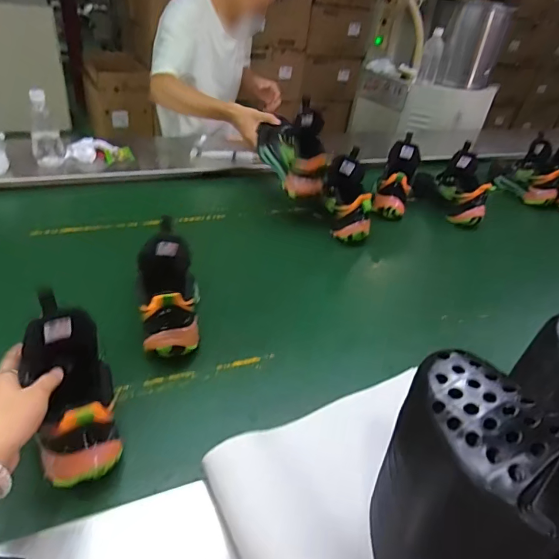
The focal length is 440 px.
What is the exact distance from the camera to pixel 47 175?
100.9 cm

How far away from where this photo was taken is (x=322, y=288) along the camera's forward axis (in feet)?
2.73

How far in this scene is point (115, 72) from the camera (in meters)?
2.50

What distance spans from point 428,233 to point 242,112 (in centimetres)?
52.9

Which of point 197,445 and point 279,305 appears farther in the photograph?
point 279,305

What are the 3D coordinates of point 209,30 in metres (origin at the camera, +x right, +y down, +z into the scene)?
(-0.191, -0.674, 1.194)

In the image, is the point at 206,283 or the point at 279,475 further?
the point at 206,283

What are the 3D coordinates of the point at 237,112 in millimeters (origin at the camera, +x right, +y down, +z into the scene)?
(-99, -391, 1033)

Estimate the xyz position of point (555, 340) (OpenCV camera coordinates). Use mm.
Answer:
(337, 75, 537)

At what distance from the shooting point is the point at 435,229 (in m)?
1.08

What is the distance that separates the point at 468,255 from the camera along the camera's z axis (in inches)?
39.97

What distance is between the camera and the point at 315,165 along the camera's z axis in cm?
86.9

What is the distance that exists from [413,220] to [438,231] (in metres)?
0.07

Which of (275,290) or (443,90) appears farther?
(443,90)

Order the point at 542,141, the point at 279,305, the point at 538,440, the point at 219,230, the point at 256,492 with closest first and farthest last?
the point at 538,440, the point at 256,492, the point at 279,305, the point at 219,230, the point at 542,141

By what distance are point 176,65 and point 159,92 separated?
0.528 feet

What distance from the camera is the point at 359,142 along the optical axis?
1725 millimetres

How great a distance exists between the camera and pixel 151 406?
1.876 feet

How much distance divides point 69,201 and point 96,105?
5.970ft

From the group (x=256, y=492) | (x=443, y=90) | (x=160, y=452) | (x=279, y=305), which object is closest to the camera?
(x=256, y=492)

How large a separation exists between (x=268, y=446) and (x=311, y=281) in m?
0.42

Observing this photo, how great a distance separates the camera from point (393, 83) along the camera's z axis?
1.61 meters

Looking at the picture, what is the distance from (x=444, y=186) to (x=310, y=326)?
23.04 inches
